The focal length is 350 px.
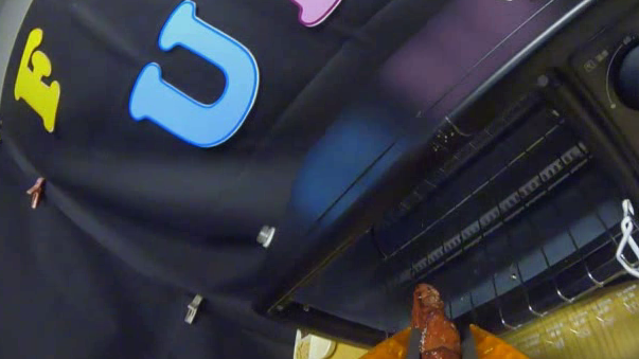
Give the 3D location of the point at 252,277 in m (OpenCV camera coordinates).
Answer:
(-0.200, 0.302, 0.923)

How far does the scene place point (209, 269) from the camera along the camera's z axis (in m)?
0.921

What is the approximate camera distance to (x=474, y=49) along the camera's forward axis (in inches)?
5.55

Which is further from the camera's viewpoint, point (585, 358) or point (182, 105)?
point (182, 105)

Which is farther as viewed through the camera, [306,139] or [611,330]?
[306,139]

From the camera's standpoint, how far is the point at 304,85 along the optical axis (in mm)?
679

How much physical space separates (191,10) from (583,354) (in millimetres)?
859

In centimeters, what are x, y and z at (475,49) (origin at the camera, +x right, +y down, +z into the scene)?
(6.8, -7.2, 14.1)

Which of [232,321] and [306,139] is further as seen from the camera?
[232,321]

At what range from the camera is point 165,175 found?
2.667 ft

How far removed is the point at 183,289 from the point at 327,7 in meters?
0.927

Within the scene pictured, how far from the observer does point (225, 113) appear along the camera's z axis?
73.2cm

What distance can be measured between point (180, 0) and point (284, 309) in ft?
2.362

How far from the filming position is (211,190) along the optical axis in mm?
816

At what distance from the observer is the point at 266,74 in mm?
679

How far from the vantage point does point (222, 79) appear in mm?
695

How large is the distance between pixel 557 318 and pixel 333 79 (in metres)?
0.602
